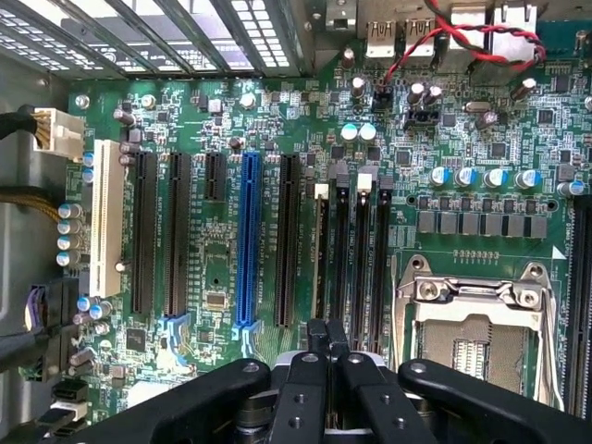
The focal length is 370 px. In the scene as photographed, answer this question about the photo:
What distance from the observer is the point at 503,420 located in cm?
8.2

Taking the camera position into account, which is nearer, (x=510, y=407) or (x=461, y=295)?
(x=510, y=407)

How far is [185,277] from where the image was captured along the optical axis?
203mm

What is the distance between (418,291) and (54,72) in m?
0.230

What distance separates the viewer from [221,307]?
0.201 meters

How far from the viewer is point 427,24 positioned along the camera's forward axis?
167 millimetres

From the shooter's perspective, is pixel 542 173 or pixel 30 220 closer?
pixel 542 173

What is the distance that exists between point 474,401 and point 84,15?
18.7 centimetres

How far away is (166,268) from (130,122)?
0.085 meters

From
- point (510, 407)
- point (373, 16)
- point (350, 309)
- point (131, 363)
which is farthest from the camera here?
point (131, 363)

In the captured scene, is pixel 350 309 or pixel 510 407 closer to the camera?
pixel 510 407

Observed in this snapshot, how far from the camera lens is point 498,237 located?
0.179 meters

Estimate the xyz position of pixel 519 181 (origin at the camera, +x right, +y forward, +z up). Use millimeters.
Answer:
(108, 174, 21)

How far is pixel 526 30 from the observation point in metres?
0.149

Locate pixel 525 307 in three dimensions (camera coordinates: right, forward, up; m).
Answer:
(0.111, 0.173, -0.039)

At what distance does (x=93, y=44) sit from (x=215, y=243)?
11.2 centimetres

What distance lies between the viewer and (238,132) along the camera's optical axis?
0.651ft

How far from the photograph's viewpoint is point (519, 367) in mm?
177

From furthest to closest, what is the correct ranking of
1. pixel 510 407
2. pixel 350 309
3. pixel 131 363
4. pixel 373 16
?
pixel 131 363 > pixel 350 309 > pixel 373 16 > pixel 510 407

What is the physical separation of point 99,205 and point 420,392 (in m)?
0.178

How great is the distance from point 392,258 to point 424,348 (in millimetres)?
48

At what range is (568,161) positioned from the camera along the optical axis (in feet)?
0.569

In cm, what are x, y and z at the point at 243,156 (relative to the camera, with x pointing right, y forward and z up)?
(-2.7, 18.8, 3.6)
